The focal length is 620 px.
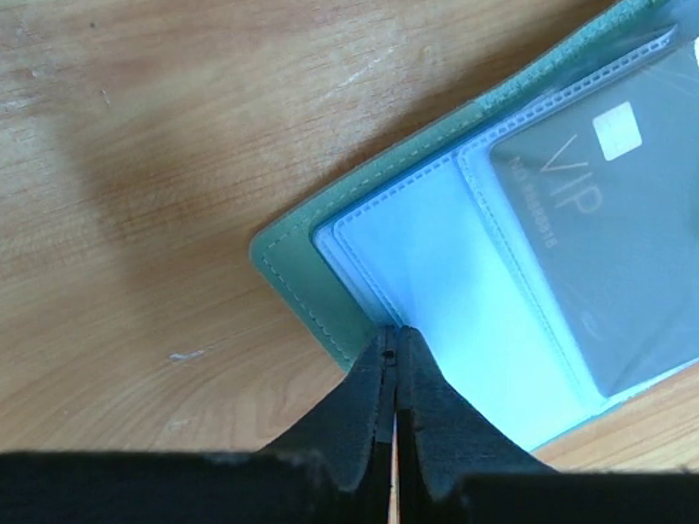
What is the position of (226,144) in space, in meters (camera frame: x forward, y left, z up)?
(0.125, 0.024, 0.023)

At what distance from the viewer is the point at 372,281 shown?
0.142 metres

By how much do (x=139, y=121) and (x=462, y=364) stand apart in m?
0.093

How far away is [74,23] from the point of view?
110 millimetres

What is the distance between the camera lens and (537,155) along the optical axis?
131 mm

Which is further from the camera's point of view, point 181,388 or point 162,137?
point 181,388

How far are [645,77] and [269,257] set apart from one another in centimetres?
8.9

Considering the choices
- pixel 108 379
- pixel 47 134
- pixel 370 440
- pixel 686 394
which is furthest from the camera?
pixel 686 394

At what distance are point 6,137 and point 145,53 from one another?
0.094ft

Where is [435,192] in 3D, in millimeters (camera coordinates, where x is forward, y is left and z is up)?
(135, -19, 15)

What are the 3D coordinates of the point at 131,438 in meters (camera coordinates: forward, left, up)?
(0.144, 0.050, -0.040)

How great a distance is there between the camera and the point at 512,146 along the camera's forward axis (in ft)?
0.429

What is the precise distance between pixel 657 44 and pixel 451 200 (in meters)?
0.057

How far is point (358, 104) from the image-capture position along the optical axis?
0.423 feet

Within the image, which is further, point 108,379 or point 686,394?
point 686,394

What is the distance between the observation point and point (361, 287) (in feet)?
0.465

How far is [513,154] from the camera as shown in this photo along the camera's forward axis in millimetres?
131

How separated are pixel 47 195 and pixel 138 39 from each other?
34 mm

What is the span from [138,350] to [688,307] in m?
0.131

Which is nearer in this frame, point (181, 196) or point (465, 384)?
point (181, 196)

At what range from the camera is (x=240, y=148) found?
0.126 meters

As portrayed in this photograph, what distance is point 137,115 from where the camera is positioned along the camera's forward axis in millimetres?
118

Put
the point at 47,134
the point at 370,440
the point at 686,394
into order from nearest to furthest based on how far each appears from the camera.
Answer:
the point at 370,440, the point at 47,134, the point at 686,394
